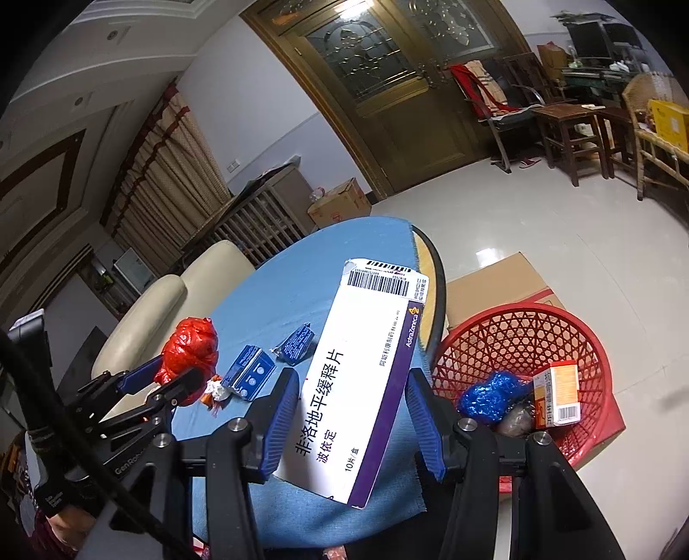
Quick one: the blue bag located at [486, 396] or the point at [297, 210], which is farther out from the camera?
It would be the point at [297, 210].
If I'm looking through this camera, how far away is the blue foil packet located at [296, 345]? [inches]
The depth is 15.5 in.
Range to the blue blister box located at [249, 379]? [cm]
About 39.1 cm.
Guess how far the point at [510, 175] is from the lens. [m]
Close to 1.597 m.
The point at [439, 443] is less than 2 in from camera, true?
no
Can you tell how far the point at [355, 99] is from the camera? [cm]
192.8 cm, roughly.
